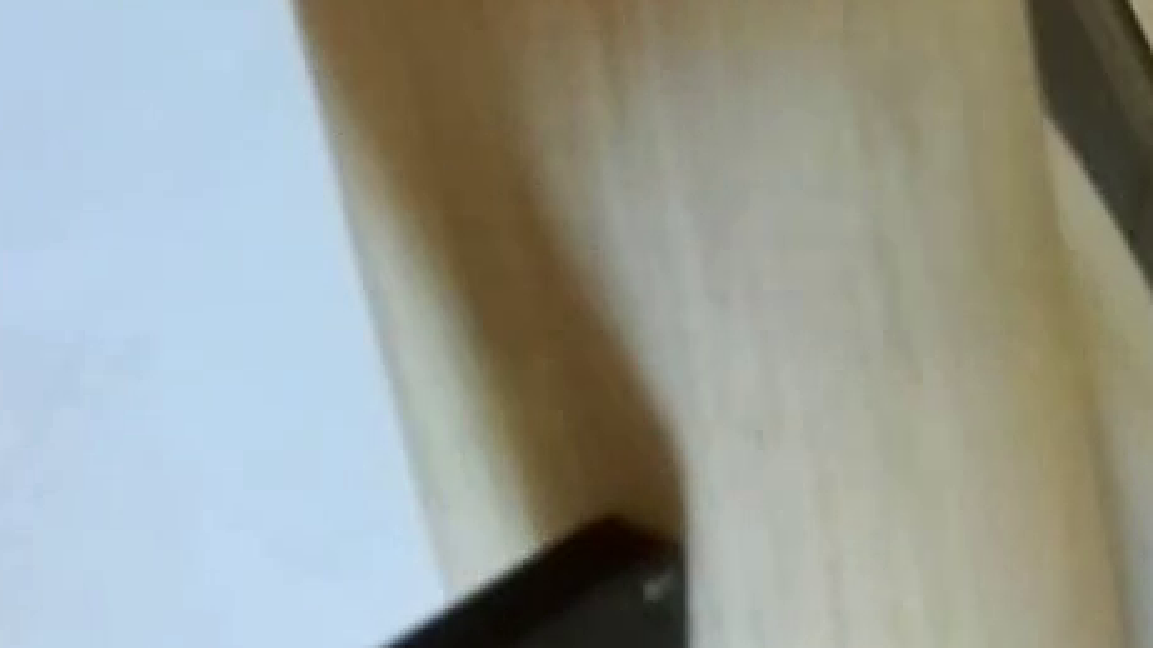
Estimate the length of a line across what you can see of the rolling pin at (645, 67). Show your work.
Real size ≈ 5.1 cm
Edges: (330, 119), (1021, 7)
Apparent size = sqrt((1021 - 330)^2 + (119 - 7)^2) = 700 px
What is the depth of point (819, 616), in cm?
13.6
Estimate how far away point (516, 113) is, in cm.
12.7
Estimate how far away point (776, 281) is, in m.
0.129
